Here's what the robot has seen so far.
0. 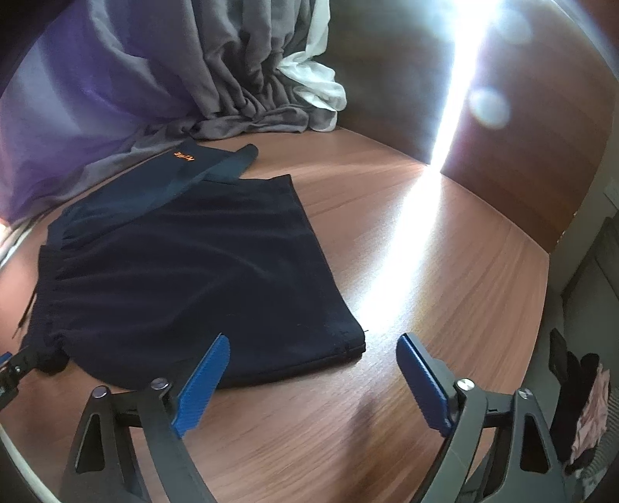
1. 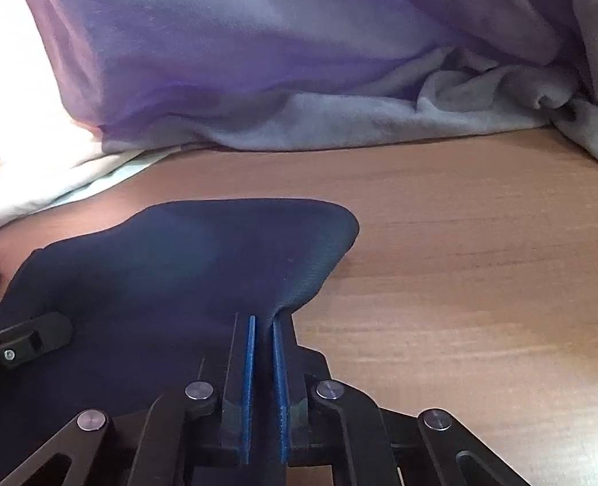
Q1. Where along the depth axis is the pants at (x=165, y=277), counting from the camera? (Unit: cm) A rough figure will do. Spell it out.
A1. Fifteen centimetres.

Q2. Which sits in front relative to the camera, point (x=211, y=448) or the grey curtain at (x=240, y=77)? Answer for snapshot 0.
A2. Point (x=211, y=448).

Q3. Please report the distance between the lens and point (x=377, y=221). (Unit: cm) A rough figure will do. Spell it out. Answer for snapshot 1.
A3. Twenty-three centimetres.

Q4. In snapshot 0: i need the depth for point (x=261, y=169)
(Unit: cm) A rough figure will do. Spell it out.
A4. Thirty centimetres.

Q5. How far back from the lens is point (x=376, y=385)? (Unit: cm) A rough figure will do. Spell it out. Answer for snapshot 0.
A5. Thirteen centimetres.

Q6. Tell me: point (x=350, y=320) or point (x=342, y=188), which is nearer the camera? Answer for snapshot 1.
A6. Point (x=350, y=320).

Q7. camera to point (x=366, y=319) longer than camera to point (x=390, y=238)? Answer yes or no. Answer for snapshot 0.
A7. No.

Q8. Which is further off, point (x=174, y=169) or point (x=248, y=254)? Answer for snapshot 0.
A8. Point (x=174, y=169).

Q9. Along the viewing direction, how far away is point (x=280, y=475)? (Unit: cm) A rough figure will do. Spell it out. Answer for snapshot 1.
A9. Ten centimetres.

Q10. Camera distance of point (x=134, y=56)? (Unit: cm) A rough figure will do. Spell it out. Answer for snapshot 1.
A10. Twenty-three centimetres.

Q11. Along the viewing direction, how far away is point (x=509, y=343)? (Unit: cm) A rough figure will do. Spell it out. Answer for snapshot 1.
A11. Sixteen centimetres.

